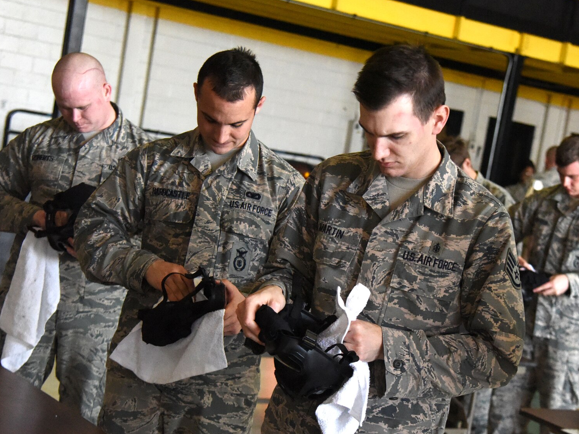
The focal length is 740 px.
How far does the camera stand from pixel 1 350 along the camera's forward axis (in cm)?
278

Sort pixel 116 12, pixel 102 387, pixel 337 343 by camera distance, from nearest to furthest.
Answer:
1. pixel 337 343
2. pixel 102 387
3. pixel 116 12

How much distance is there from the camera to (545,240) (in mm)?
3965

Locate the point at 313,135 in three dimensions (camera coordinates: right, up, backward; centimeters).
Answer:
(34, 114, -1032)

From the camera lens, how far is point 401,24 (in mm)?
8276

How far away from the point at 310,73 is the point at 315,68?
0.33ft

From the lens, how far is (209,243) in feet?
7.11

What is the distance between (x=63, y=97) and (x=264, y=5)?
6353 mm

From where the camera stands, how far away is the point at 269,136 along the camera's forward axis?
1002 cm

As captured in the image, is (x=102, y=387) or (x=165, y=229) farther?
(x=102, y=387)

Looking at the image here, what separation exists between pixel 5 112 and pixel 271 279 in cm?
725

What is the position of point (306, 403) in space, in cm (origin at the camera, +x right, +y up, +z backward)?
(4, -42, -166)

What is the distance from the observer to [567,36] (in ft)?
30.3

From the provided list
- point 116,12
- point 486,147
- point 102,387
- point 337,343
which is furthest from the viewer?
point 486,147

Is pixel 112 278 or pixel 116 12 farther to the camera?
pixel 116 12

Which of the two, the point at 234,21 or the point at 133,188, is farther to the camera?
the point at 234,21

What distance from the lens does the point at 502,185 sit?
39.6ft

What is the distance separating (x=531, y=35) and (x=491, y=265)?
8149 millimetres

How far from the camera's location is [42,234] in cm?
255

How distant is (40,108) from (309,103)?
366cm

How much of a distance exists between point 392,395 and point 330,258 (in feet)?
1.15

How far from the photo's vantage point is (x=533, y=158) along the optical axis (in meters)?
12.5

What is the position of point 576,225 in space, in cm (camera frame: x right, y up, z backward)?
(148, -4, -383)
